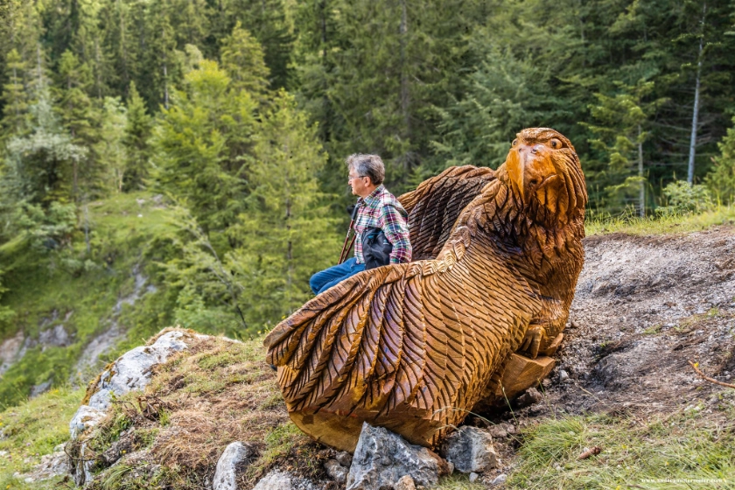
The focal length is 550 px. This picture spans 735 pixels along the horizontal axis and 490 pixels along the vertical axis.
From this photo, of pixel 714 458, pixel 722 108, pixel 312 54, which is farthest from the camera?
pixel 312 54

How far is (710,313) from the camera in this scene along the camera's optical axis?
463 cm

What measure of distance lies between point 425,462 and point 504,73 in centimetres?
1527

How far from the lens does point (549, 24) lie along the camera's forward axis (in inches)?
773

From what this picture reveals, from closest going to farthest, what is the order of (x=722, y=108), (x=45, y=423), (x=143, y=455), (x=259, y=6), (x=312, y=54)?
1. (x=143, y=455)
2. (x=45, y=423)
3. (x=722, y=108)
4. (x=312, y=54)
5. (x=259, y=6)

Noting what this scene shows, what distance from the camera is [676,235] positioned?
663 cm

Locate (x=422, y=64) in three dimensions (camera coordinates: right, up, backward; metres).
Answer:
(1.97, 6.52, -19.86)

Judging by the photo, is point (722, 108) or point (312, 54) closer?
point (722, 108)

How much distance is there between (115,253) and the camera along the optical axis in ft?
96.1

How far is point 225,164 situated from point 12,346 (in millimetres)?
13381

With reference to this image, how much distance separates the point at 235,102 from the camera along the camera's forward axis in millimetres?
24844

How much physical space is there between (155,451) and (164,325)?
61.2 feet

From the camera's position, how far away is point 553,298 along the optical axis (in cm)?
470

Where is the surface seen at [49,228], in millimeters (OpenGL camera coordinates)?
(-15991, 814, -27672)

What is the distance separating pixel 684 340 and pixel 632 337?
1.49ft

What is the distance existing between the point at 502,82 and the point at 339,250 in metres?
7.26

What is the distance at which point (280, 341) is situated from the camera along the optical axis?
3.58m

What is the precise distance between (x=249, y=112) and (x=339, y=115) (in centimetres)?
539

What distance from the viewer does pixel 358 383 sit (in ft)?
11.3

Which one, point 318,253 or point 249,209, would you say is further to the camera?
point 249,209

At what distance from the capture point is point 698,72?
1487 cm

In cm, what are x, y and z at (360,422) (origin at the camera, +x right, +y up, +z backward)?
(-4, -117, -365)

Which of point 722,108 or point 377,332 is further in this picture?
point 722,108
